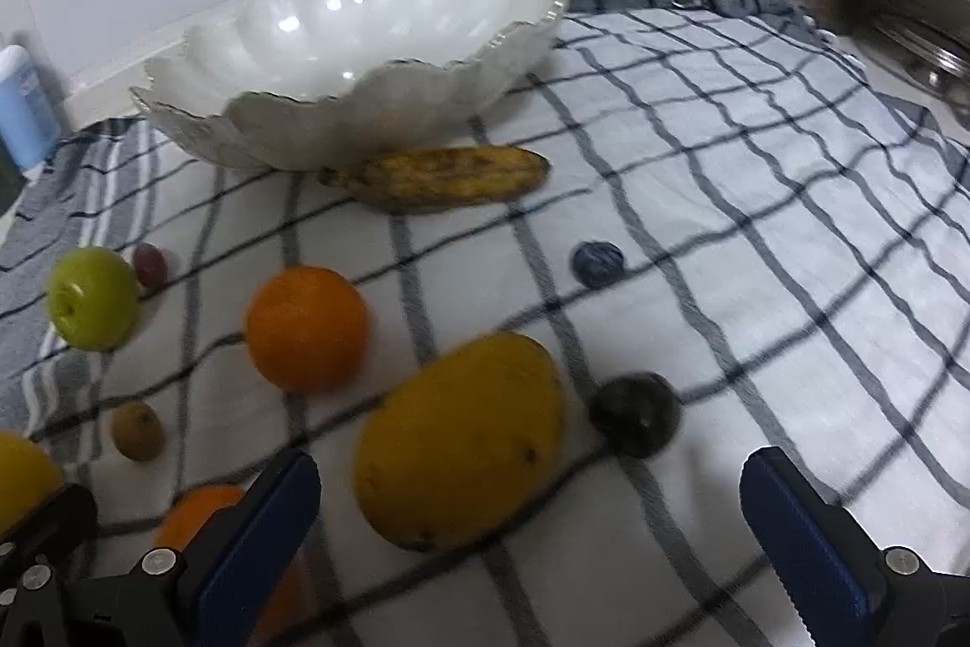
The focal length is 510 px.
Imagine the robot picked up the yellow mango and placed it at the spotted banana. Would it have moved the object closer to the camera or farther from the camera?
Farther.
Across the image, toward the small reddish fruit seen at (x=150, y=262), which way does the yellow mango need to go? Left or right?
Left.
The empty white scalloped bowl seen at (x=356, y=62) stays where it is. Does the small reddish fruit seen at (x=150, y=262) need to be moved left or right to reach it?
Right.
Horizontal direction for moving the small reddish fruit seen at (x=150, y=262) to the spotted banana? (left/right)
Right.
